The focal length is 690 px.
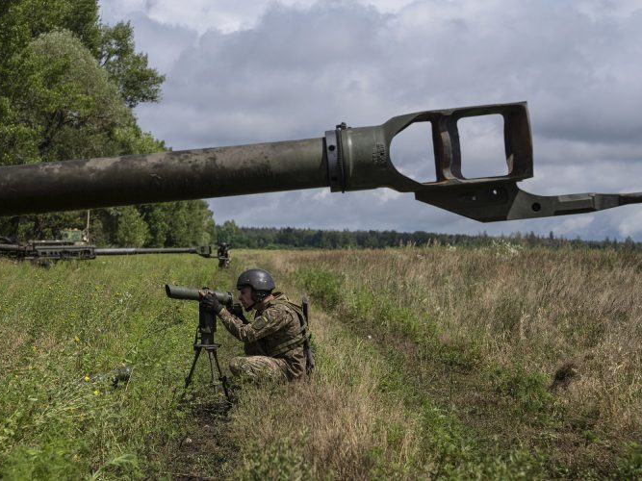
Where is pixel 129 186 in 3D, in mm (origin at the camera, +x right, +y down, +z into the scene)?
(-958, -272, 3463)

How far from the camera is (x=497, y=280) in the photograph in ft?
45.2

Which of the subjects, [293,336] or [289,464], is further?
[293,336]

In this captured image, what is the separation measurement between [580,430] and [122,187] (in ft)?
17.4

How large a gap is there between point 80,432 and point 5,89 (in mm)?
25370

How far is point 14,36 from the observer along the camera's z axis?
26473mm

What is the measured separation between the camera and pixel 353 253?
2643cm

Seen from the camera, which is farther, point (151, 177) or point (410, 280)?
point (410, 280)

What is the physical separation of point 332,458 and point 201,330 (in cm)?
268

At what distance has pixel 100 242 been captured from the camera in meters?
44.8

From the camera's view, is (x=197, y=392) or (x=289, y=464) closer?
(x=289, y=464)

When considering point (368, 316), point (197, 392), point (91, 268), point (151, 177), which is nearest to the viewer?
point (151, 177)

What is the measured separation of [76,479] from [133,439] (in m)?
1.33

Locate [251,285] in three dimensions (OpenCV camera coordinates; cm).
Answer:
(-75, 49, 754)

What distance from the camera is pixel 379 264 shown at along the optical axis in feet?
63.5

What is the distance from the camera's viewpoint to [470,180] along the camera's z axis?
3460 millimetres

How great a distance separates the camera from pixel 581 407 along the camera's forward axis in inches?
283

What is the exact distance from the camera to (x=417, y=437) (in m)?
5.72

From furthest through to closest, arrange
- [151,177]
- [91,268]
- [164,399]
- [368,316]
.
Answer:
[91,268]
[368,316]
[164,399]
[151,177]

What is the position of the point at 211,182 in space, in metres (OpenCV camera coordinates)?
(-0.55, -0.29, 3.47)

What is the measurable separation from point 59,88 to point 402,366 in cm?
2677

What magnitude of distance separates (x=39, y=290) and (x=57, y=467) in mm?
9300

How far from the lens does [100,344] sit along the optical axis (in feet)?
29.6
